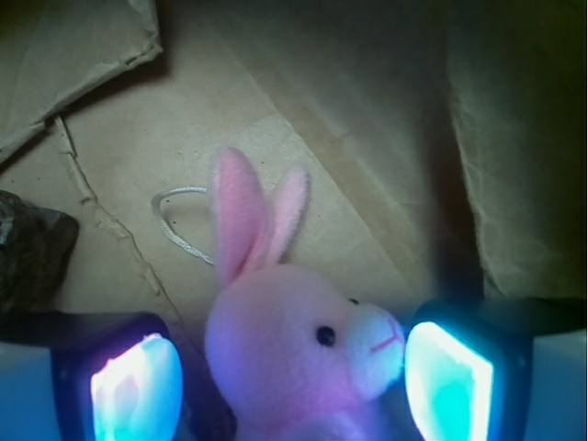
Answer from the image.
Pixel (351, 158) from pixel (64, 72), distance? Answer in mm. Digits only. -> 97
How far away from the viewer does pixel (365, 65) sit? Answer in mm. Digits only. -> 88
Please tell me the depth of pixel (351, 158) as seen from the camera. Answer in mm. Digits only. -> 96
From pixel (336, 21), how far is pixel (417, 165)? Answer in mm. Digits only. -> 50
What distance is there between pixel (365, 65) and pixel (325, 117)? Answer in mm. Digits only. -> 19
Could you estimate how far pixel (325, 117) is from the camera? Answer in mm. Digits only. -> 96
